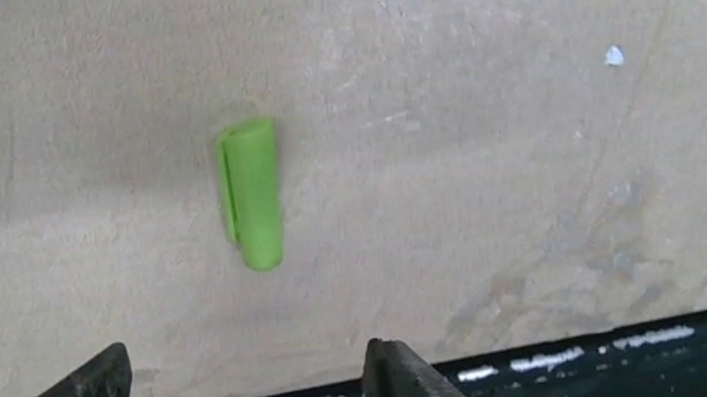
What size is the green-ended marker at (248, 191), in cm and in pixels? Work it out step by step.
Physical size: about 4.1 cm
Opposite edges: (244, 122), (254, 269)
Size in pixels = sqrt((254 - 244)^2 + (269 - 122)^2) = 147 px
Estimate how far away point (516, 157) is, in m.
0.199
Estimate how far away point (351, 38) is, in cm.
17.3
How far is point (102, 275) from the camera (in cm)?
19.7
